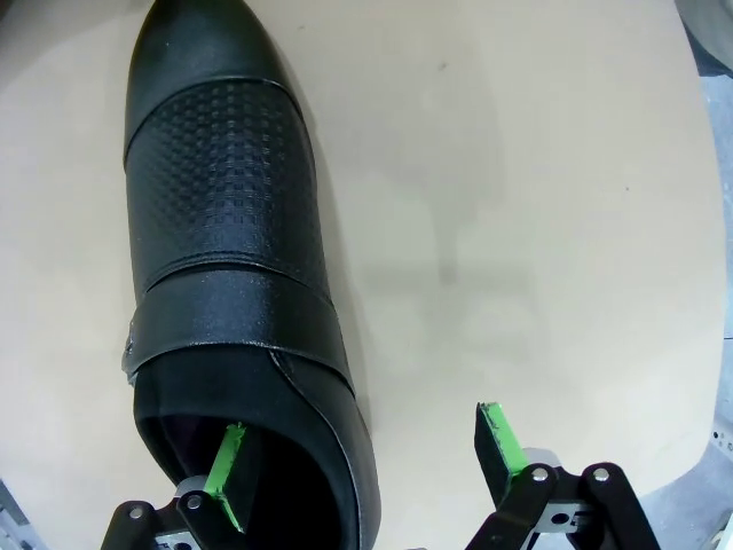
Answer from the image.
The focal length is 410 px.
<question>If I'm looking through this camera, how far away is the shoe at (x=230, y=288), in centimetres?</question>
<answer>About 11.0 centimetres.</answer>
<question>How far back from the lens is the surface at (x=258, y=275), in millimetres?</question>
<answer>About 115 millimetres.</answer>
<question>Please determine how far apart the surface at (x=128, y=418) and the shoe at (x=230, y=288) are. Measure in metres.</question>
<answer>About 0.176 metres.</answer>
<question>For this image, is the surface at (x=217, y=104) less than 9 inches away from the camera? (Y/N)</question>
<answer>Y.</answer>
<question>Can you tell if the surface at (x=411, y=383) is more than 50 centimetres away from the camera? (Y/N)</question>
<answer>N.</answer>
